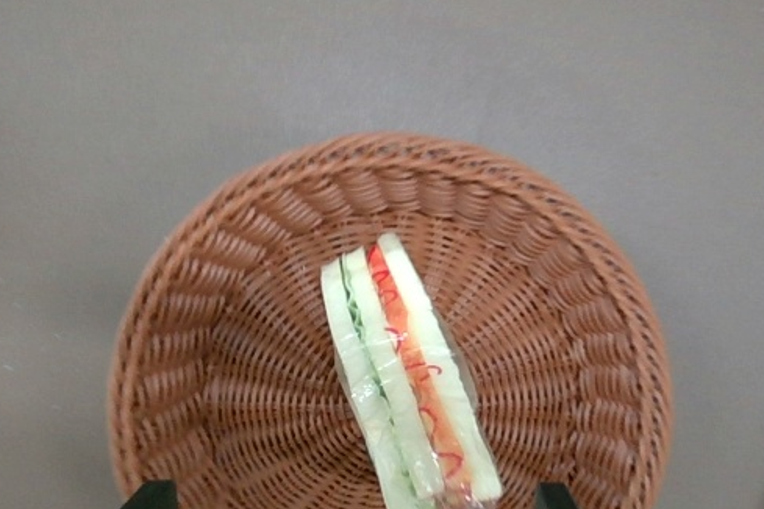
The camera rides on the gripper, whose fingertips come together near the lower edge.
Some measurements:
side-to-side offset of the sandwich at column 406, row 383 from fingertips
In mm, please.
Right: 13 millimetres
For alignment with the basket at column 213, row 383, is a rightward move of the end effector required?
No
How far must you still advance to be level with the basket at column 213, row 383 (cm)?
19.3 centimetres
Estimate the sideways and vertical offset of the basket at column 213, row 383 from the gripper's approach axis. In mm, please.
Left: 101 millimetres, down: 30 millimetres
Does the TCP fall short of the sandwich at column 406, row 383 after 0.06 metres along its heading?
Yes
